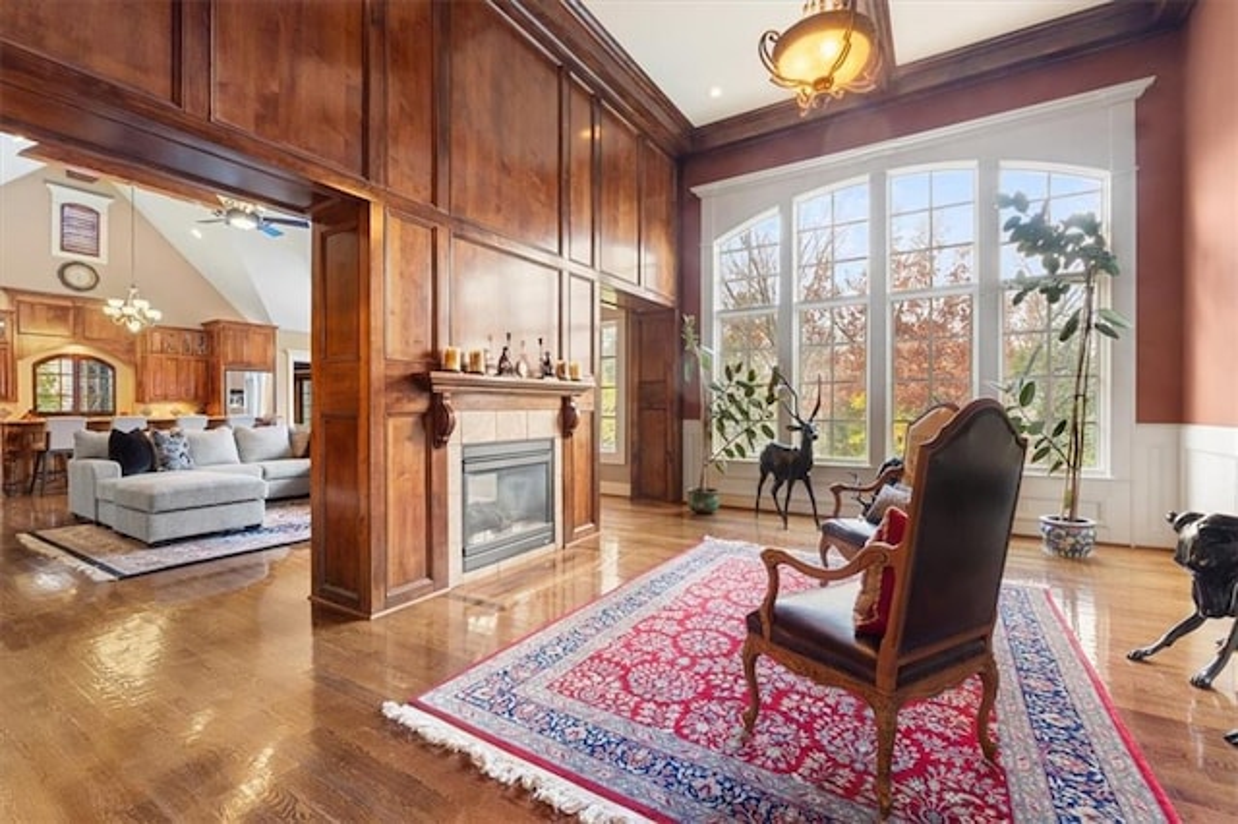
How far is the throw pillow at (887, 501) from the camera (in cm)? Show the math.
Edges: (866, 519), (911, 489)
Actual size ≈ 32.5 cm
Apparent size = √((911 − 866)² + (519 − 489)²) = 54 px
Focal length ≈ 540 px
Depth = focal length × actual size ÷ apparent size = 540 × 32.5 ÷ 54 = 325.0 cm
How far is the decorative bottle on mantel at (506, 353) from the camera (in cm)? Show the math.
Edges: (506, 332), (506, 375)
Actual size ≈ 29.9 cm
Apparent size = 375 − 332 = 43 px
Depth = focal length × actual size ÷ apparent size = 540 × 29.9 ÷ 43 = 375.5 cm
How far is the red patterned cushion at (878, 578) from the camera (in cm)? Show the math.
Edges: (894, 506), (867, 637)
Actual size ≈ 39.4 cm
Apparent size = √((894 − 867)² + (637 − 506)²) = 134 px
Depth = focal length × actual size ÷ apparent size = 540 × 39.4 ÷ 134 = 158.8 cm
